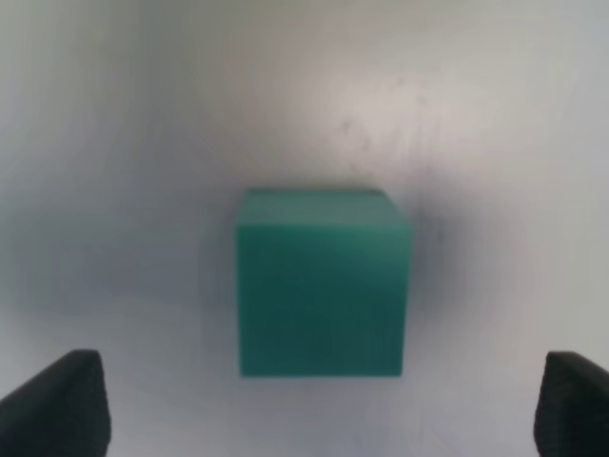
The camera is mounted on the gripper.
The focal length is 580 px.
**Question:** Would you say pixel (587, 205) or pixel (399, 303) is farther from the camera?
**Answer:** pixel (587, 205)

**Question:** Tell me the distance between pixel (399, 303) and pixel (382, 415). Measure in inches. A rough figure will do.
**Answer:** 3 in

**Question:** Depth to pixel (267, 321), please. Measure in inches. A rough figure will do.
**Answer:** 5 in

